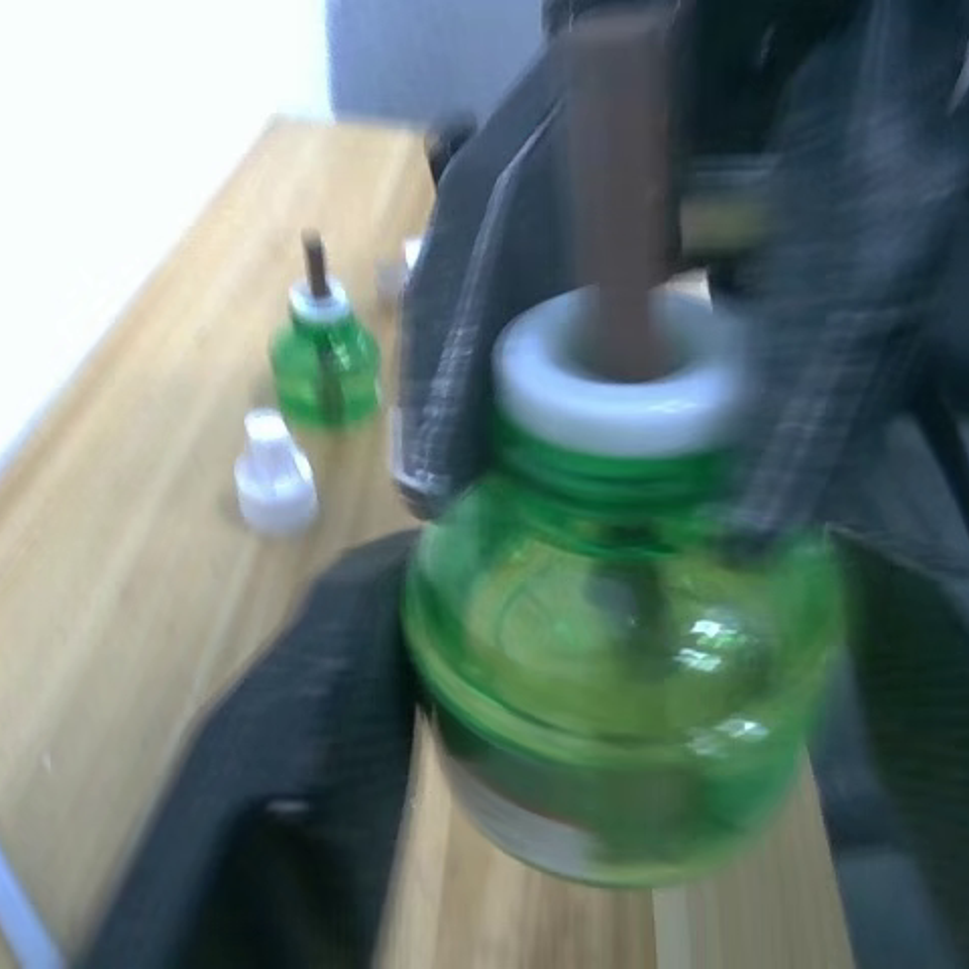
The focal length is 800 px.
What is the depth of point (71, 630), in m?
0.285
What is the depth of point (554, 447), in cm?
7.0
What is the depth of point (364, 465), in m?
0.355
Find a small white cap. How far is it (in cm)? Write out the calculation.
Pixel: (273, 477)
Endpoints: (235, 476), (309, 466)
Apparent size = sqrt((309 - 235)**2 + (476 - 466)**2) = 75 px
Real size ~ 2.9 cm
Depth = focal length * real size / apparent size = 800 * 2.9 / 75 = 30.9 cm
